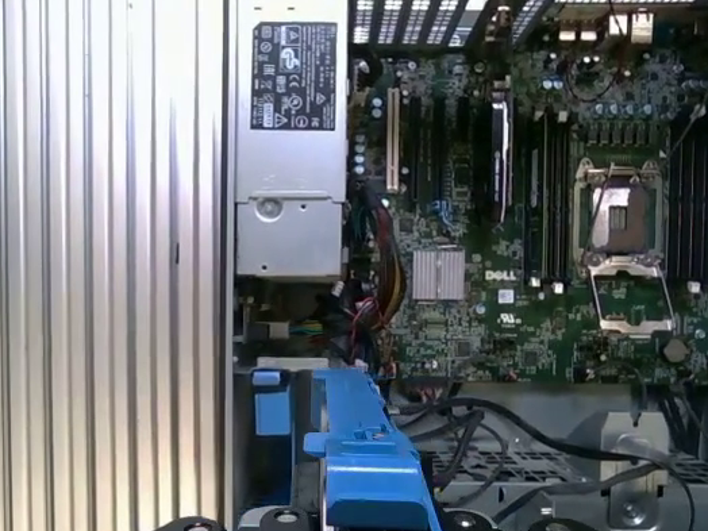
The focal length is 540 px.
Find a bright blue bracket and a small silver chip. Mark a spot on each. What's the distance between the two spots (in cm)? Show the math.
Bright blue bracket: pixel (374, 478), depth ~ 10.1 cm
Small silver chip: pixel (438, 269), depth ~ 46.3 cm
Offset across the image ~ 12.2 cm
Depth offset = 46.3 - 10.1 = 36.2 cm
Straight-line distance = sqrt(offset across the image**2 + depth offset**2) = sqrt(12.2**2 + 36.2**2) = 38.2 cm
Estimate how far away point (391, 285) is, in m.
0.40
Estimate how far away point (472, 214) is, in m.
0.46
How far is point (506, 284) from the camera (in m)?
0.47
